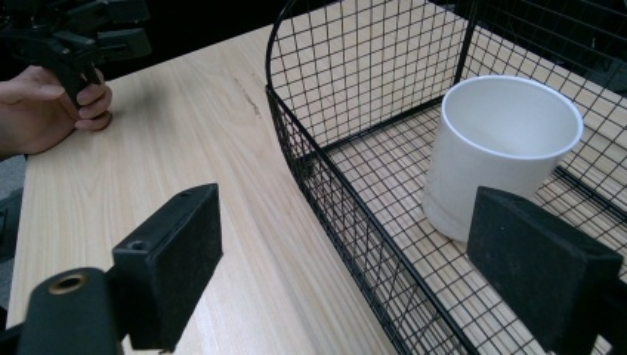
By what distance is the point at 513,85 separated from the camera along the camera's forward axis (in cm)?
20.2

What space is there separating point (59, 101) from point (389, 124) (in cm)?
37.8

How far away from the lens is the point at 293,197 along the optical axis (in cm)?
30.0

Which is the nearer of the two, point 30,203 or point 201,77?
point 30,203

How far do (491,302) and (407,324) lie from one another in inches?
2.80

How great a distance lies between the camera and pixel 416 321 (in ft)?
0.727

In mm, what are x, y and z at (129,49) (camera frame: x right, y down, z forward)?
(-177, -123, 307)

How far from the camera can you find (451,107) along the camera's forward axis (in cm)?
21.2

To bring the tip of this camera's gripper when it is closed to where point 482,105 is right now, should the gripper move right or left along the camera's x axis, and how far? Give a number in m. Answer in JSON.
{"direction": "right", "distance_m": 0.108}

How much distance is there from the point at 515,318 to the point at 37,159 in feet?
1.635

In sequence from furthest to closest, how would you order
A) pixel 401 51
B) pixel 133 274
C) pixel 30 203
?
1. pixel 401 51
2. pixel 30 203
3. pixel 133 274

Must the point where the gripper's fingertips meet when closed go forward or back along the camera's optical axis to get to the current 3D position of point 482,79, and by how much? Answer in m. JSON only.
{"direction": "forward", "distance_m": 0.093}

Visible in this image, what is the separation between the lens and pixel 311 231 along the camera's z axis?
10.83 inches

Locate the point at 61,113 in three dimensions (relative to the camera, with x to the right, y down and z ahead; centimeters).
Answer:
(-29.5, -7.5, 37.4)

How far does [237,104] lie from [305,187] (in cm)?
16.7

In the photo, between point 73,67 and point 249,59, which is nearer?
point 73,67

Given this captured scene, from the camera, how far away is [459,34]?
1.451 feet

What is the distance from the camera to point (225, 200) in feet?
1.006

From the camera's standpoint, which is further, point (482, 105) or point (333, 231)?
point (333, 231)

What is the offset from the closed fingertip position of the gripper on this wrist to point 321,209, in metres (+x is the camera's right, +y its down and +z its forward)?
(-0.001, 0.021, 0.167)

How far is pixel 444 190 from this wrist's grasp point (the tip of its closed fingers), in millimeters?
128

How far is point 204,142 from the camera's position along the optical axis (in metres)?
0.360

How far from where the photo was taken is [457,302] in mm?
227

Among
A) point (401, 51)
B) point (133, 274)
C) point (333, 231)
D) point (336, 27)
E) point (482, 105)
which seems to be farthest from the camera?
point (336, 27)

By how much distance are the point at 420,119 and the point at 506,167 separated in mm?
188

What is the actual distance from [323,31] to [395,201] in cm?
32.4

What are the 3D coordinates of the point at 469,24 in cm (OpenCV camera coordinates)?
(14.5, -14.2, 29.6)
